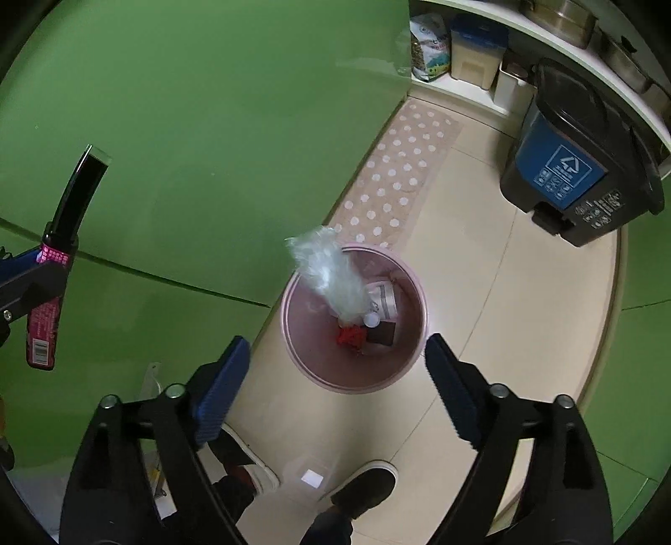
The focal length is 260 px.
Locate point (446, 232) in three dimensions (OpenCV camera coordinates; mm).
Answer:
(292, -105, 631)

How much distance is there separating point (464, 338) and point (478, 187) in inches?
16.84

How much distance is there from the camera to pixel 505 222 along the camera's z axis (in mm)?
602

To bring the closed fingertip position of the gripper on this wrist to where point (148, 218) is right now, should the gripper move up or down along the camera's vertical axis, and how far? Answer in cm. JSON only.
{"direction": "up", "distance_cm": 9.3}

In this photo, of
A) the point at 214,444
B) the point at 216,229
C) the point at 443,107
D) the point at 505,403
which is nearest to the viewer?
the point at 505,403

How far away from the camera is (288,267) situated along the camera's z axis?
1.948ft

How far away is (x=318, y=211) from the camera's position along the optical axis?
0.590 meters

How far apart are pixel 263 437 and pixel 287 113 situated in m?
0.770

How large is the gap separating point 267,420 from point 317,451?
0.162 m

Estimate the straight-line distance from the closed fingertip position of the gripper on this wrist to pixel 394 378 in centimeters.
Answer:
21.3

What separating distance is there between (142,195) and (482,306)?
696 mm

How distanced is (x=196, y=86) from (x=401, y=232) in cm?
57.4

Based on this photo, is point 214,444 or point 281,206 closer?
point 281,206

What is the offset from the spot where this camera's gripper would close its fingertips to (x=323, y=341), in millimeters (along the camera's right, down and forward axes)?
(-24, 89, 330)

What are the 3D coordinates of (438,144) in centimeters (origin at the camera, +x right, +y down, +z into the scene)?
(32.1, -39.9, 69.0)

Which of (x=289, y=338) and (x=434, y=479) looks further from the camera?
(x=434, y=479)

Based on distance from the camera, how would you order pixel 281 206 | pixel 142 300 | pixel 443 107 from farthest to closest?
pixel 443 107, pixel 281 206, pixel 142 300

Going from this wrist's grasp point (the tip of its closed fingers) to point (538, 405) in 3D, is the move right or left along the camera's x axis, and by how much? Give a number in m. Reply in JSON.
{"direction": "right", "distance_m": 0.068}

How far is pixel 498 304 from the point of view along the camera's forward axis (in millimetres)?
563

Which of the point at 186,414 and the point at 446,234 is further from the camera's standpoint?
the point at 446,234

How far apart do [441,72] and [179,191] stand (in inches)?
33.87

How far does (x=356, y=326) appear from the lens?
0.508 meters

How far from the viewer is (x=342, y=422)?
0.573 metres

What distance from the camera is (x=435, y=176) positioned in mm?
671

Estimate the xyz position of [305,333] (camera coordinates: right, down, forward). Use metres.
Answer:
(-0.050, 0.103, 0.419)

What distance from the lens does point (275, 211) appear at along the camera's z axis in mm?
437

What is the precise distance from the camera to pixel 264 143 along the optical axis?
0.324m
